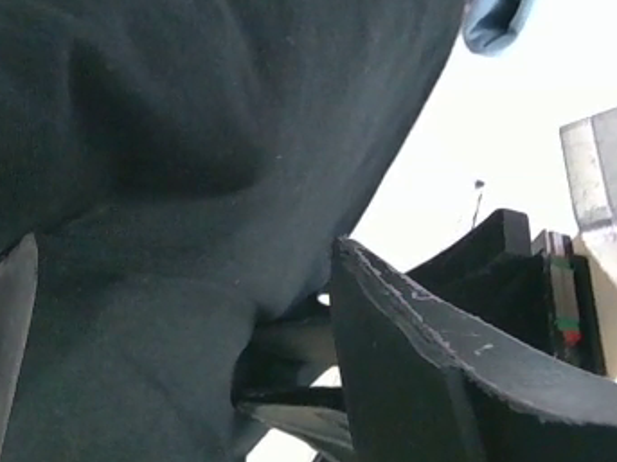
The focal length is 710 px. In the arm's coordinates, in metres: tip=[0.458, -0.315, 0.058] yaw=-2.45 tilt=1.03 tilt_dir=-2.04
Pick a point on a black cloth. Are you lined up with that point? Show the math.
Black cloth: at (85, 126)
Going straight down, the gripper lands at: (89, 211)
Error right in the image ≈ -0.004 m
Error up in the image ≈ 0.025 m
Image right, in the arm's axes = (cos(yaw), sin(yaw)) = (cos(-2.45), sin(-2.45)) = (-0.770, -0.638)
Image up, in the arm's axes = (-sin(yaw), cos(yaw)) = (0.638, -0.770)
Move = error right × image right + error up × image up = -0.004 × (-0.770, -0.638) + 0.025 × (0.638, -0.770) = (0.019, -0.017) m
Goal = tip + move = (0.458, -0.315) + (0.019, -0.017) = (0.477, -0.332) m
Distance to move = √(0.019² + (-0.017)²) = 0.025 m
Lined up (within 0.02 m)? 0.025 ≥ 0.02, so no
